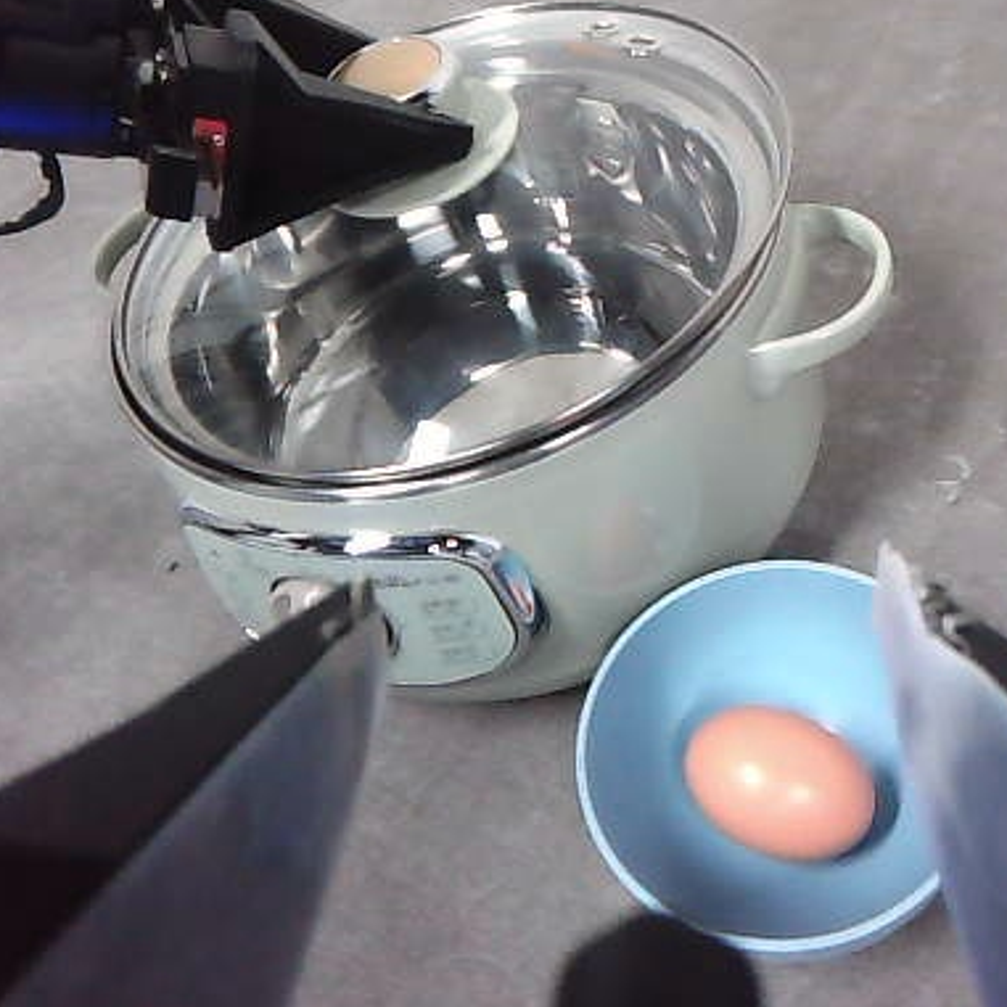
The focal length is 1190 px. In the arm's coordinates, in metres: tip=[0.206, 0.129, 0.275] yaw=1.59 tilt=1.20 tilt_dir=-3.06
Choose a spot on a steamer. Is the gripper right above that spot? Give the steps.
Steamer: pixel (751, 437)
Going straight down, the gripper lands at: (721, 942)
Gap right in the image ≈ 0.012 m
Gap up in the image ≈ 0.192 m
Image right, in the arm's axes = (cos(yaw), sin(yaw)) = (cos(1.59), sin(1.59)) = (-0.019, 1.000)
Image up, in the arm's axes = (-sin(yaw), cos(yaw)) = (-1.000, -0.019)
Move = gap right × image right + gap up × image up = 0.012 × (-0.019, 1.000) + 0.192 × (-1.000, -0.019) = (-0.192, 0.008) m
New position = tip + move = (0.206, 0.129) + (-0.192, 0.008) = (0.014, 0.137) m
Length of the move = √((-0.192)² + 0.008²) = 0.192 m
Lined up (within 0.02 m)? 0.192 ≥ 0.02, so no
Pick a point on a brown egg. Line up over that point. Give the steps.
Brown egg: pixel (781, 783)
Going straight down, the gripper lands at: (721, 942)
Gap right in the image ≈ 0.010 m
Gap up in the image ≈ 0.099 m
Image right, in the arm's axes = (cos(yaw), sin(yaw)) = (cos(1.59), sin(1.59)) = (-0.019, 1.000)
Image up, in the arm's axes = (-sin(yaw), cos(yaw)) = (-1.000, -0.019)
Move = gap right × image right + gap up × image up = 0.010 × (-0.019, 1.000) + 0.099 × (-1.000, -0.019) = (-0.099, 0.008) m
New position = tip + move = (0.206, 0.129) + (-0.099, 0.008) = (0.107, 0.137) m
Length of the move = √((-0.099)² + 0.008²) = 0.099 m
Lined up before the move (within 0.02 m)? 0.099 ≥ 0.02, so no
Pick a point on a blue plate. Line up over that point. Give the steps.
Blue plate: pixel (635, 699)
Going straight down, the gripper lands at: (721, 942)
Gap right in the image ≈ -0.034 m
Gap up in the image ≈ 0.128 m
Image right, in the arm's axes = (cos(yaw), sin(yaw)) = (cos(1.59), sin(1.59)) = (-0.019, 1.000)
Image up, in the arm's axes = (-sin(yaw), cos(yaw)) = (-1.000, -0.019)
Move = gap right × image right + gap up × image up = -0.034 × (-0.019, 1.000) + 0.128 × (-1.000, -0.019) = (-0.127, -0.036) m
New position = tip + move = (0.206, 0.129) + (-0.127, -0.036) = (0.079, 0.093) m
Length of the move = √((-0.127)² + (-0.036)²) = 0.132 m
Lined up before the move (within 0.02 m)? 0.132 ≥ 0.02, so no
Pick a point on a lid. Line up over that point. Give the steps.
Lid: pixel (540, 252)
Going straight down, the gripper lands at: (721, 942)
Gap right in the image ≈ -0.074 m
Gap up in the image ≈ 0.338 m
Image right, in the arm's axes = (cos(yaw), sin(yaw)) = (cos(1.59), sin(1.59)) = (-0.019, 1.000)
Image up, in the arm's axes = (-sin(yaw), cos(yaw)) = (-1.000, -0.019)
Move = gap right × image right + gap up × image up = -0.074 × (-0.019, 1.000) + 0.338 × (-1.000, -0.019) = (-0.337, -0.080) m
New position = tip + move = (0.206, 0.129) + (-0.337, -0.080) = (-0.131, 0.049) m
Length of the move = √((-0.337)² + (-0.080)²) = 0.346 m
Lined up before the move (within 0.02 m)? 0.346 ≥ 0.02, so no
